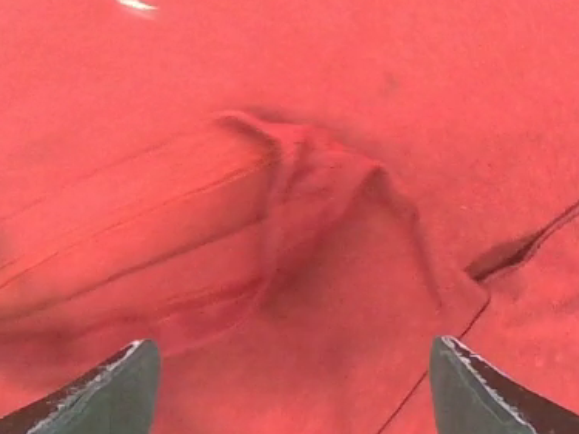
Distance, the point at (317,427) to the red cloth seen at (335,104)?
A. 33.6 cm
B. 19.9 cm
C. 11.8 cm
D. 7.0 cm
C
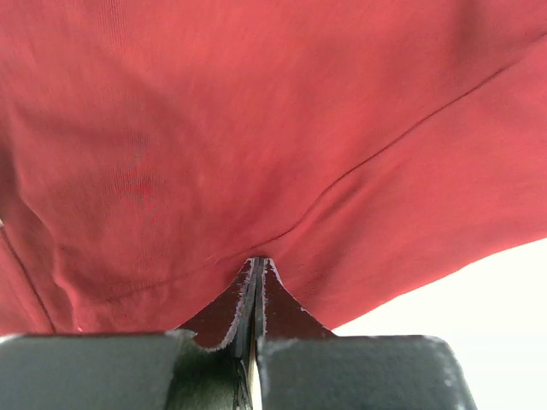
Distance, the red cloth seen at (255,128) to the point at (359,161)?
A. 4.8 cm
B. 7.9 cm
A
